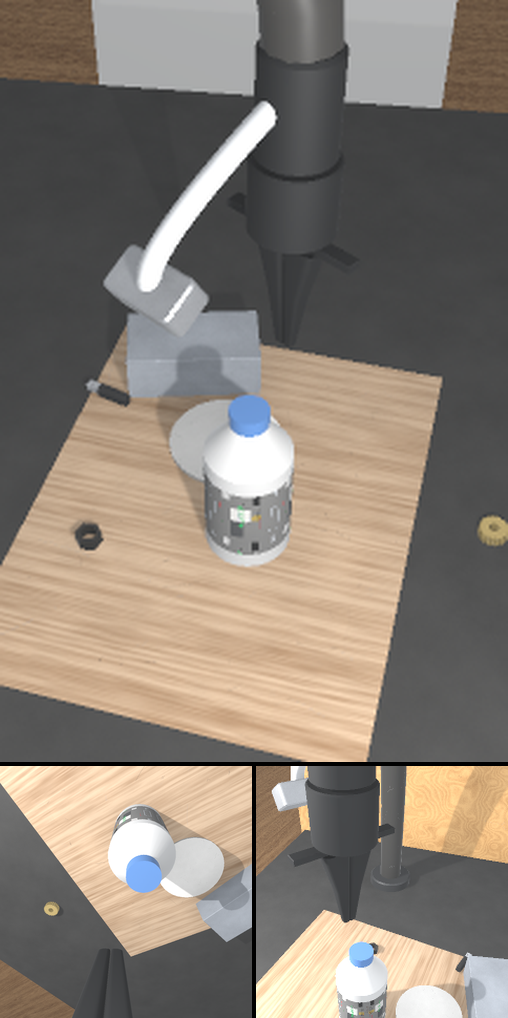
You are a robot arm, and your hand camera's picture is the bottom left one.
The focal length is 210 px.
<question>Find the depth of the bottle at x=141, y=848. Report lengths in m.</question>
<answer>Maybe 0.188 m.</answer>
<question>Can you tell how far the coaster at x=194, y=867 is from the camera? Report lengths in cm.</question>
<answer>Approximately 32.2 cm.</answer>
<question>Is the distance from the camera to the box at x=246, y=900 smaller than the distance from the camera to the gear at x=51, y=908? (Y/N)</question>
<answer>Y</answer>
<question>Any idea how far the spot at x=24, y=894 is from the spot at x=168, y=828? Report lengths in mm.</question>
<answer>Approximately 255 mm.</answer>
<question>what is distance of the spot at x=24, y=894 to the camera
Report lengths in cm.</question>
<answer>Looks like 36.1 cm.</answer>
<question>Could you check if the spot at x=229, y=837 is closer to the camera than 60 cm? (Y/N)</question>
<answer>Y</answer>
